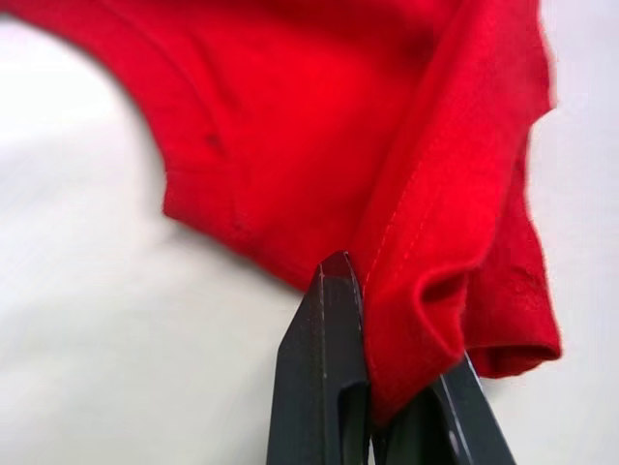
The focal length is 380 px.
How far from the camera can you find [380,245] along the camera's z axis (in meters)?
0.075

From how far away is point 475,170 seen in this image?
0.254 feet

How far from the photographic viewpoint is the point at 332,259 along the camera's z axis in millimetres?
82

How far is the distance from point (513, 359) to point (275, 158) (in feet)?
0.290

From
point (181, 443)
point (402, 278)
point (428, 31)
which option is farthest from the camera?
point (428, 31)

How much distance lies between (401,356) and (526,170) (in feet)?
0.341

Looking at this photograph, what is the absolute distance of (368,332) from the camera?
0.207ft

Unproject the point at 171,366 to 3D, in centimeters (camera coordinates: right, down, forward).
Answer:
(-3.8, 3.7, 10.3)

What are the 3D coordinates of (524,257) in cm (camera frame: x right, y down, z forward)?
(6.0, 0.7, 10.6)

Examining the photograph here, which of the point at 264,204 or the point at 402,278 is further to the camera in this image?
the point at 264,204

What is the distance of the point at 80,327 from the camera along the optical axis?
10.5 centimetres

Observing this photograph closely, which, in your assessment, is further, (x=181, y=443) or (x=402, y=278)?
(x=181, y=443)

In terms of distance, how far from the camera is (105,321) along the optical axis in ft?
0.348

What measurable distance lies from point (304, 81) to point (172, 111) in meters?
0.048

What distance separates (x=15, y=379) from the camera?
0.331 feet

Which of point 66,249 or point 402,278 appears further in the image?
point 66,249

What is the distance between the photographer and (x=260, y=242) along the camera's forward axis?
0.107m

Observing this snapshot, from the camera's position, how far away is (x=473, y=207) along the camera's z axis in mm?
72

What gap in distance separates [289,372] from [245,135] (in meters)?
0.086

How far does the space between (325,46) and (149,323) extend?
11.6 centimetres

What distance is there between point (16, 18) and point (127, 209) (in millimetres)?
99

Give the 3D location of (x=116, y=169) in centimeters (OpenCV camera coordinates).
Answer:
(-6.3, -2.0, 12.3)

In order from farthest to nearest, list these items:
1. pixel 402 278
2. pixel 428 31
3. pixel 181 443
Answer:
pixel 428 31 > pixel 181 443 > pixel 402 278
